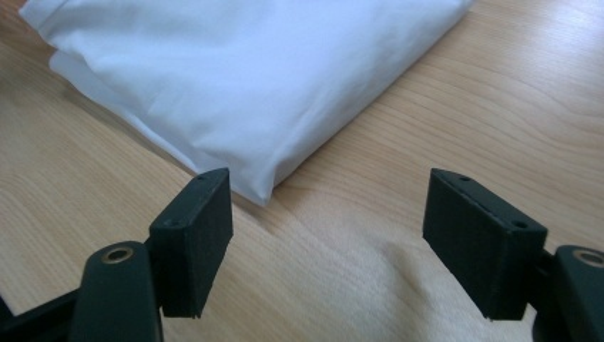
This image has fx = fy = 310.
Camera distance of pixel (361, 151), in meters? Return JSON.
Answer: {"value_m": 0.153}
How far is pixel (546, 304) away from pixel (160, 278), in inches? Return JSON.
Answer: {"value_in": 3.2}
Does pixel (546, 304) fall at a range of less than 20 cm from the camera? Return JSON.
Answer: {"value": true}
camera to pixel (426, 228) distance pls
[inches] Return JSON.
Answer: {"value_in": 4.0}
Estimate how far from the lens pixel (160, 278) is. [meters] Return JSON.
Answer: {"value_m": 0.067}
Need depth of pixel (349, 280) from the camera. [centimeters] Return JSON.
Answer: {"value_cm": 11.7}
